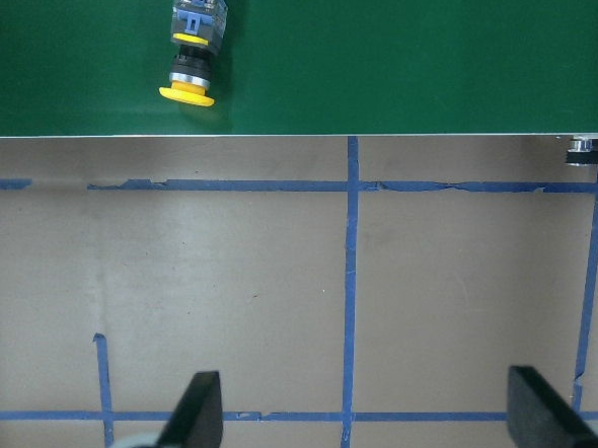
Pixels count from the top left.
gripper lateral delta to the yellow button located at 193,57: left 10.9 cm
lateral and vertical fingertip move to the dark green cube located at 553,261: not visible
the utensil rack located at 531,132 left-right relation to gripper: not in the image
